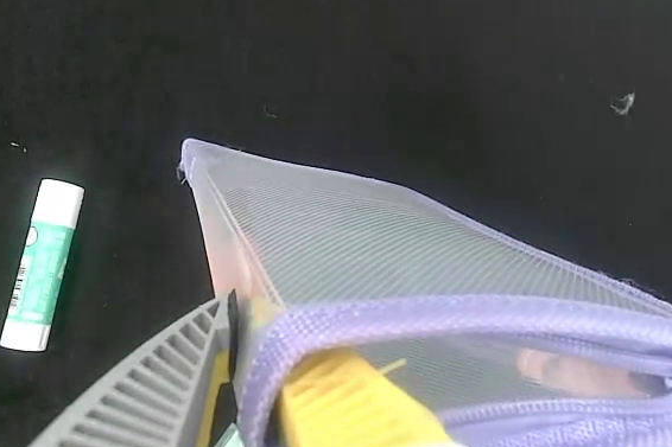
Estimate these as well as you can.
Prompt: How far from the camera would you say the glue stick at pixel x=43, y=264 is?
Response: roughly 0.264 m

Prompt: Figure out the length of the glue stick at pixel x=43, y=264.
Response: roughly 0.083 m

